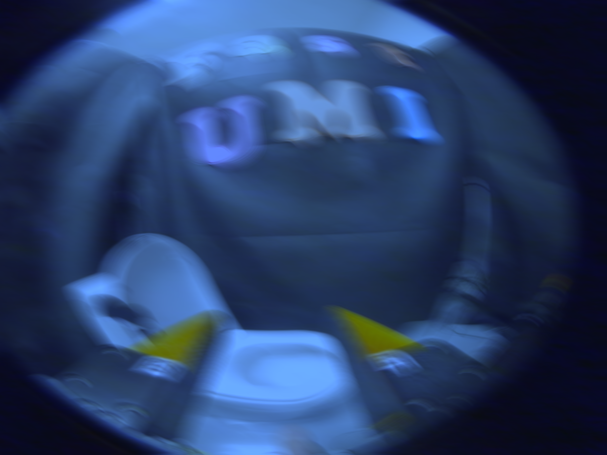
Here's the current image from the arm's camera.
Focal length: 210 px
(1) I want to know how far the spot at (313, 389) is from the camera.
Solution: 0.316 metres
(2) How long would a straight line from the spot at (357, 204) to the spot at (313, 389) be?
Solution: 0.662 metres
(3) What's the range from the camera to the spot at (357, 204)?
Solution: 0.726 metres
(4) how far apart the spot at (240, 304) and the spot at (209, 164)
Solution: 0.691 metres
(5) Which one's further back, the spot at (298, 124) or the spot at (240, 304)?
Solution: The spot at (240, 304)
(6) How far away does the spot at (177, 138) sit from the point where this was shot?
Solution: 0.734 metres
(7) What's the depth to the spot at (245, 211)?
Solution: 0.756 metres
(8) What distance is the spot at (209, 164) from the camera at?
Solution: 0.750 metres
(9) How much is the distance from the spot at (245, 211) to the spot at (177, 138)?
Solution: 0.533 metres
